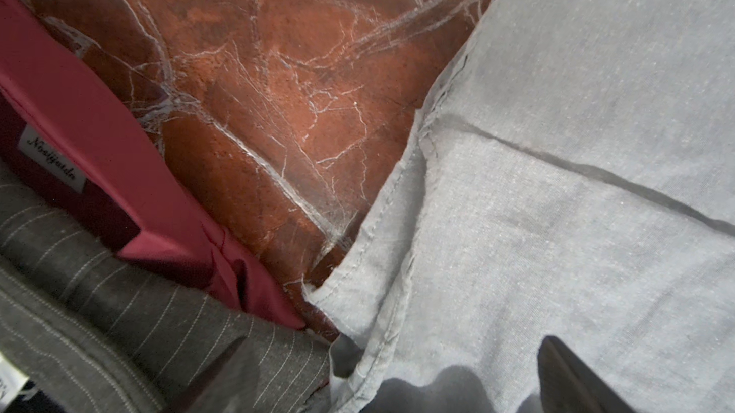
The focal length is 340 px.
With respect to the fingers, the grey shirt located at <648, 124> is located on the right.
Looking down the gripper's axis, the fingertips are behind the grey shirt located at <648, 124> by 8 centimeters.
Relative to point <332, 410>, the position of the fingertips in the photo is higher.
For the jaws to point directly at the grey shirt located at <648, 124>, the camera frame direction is up.
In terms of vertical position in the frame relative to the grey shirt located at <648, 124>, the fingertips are further down.
